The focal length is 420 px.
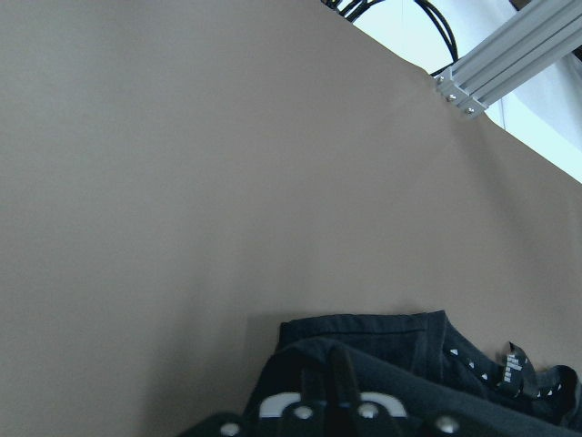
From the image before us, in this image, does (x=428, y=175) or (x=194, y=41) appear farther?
(x=428, y=175)

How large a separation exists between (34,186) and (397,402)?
0.226m

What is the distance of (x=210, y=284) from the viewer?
27.1 centimetres

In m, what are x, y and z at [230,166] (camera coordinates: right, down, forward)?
(-0.045, -0.040, 0.311)

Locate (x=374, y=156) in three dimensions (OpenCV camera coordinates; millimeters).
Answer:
(79, -61, 401)

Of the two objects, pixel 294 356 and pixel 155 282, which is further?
pixel 155 282

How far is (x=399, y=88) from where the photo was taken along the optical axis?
18.26 inches

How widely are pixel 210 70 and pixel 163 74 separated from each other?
0.041 meters

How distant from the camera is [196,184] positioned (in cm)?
29.1

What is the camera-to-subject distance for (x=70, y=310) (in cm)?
22.9

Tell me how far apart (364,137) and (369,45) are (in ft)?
0.421

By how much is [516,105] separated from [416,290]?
571 mm

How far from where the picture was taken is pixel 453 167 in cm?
46.1

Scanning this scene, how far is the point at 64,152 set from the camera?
0.840 feet

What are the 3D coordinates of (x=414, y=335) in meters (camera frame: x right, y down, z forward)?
(0.094, 0.088, 0.325)

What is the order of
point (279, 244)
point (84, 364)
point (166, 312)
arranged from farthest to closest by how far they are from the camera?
point (279, 244) → point (166, 312) → point (84, 364)

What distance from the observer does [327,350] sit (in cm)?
16.0

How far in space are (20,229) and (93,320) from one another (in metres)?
0.063

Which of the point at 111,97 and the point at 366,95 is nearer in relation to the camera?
the point at 111,97

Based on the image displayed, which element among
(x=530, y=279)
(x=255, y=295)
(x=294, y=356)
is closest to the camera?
(x=294, y=356)

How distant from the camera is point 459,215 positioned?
0.434m

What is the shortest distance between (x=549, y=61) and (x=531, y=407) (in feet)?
1.095

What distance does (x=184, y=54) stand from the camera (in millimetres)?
331
